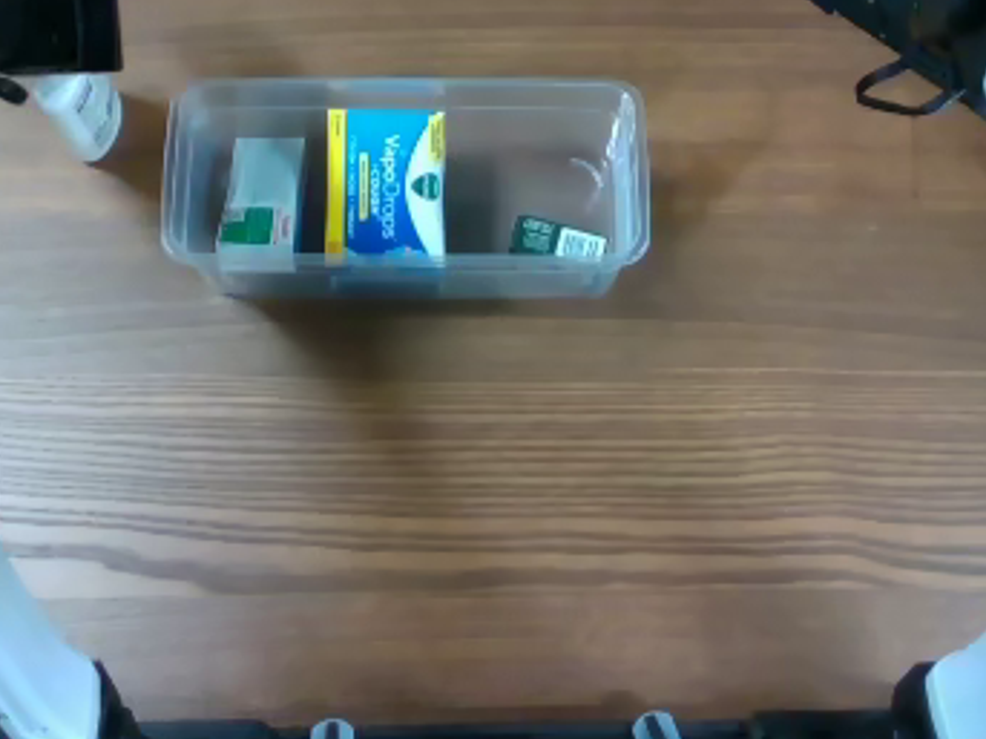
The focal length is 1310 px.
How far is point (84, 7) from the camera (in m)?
0.78
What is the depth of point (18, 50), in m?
0.76
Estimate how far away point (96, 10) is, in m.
0.78
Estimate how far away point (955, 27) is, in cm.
58.3
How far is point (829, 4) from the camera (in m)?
0.78
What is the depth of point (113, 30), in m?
0.78
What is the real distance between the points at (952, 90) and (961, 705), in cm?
33.6
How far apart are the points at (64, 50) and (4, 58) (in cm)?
3.4
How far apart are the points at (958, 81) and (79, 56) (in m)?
0.51
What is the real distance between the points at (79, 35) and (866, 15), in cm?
45.3
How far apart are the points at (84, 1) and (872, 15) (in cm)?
46.0
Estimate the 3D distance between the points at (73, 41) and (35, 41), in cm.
2.2
